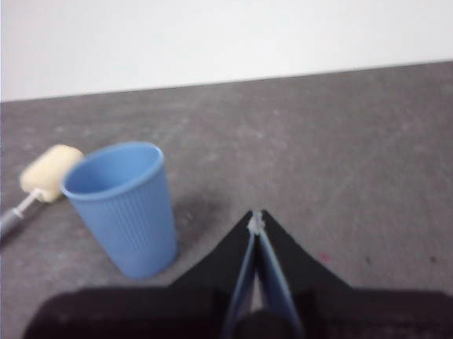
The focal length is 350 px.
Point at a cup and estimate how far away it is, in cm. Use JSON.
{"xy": [126, 206], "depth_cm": 27.6}
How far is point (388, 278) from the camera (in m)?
0.28
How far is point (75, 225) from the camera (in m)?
0.41
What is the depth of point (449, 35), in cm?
66.5
